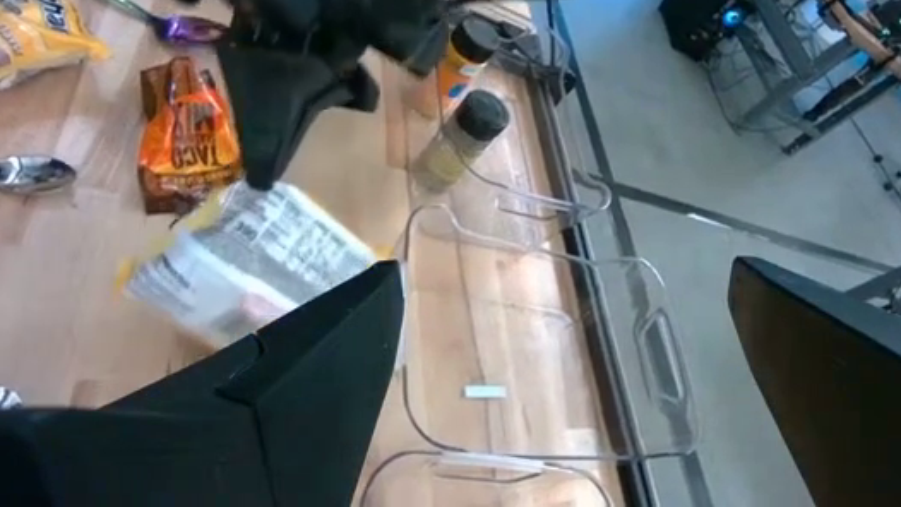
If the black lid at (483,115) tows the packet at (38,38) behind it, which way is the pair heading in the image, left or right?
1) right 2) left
1
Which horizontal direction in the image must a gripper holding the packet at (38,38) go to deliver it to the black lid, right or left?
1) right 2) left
1
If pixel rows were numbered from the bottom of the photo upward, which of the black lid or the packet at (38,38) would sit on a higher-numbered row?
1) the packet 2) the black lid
1
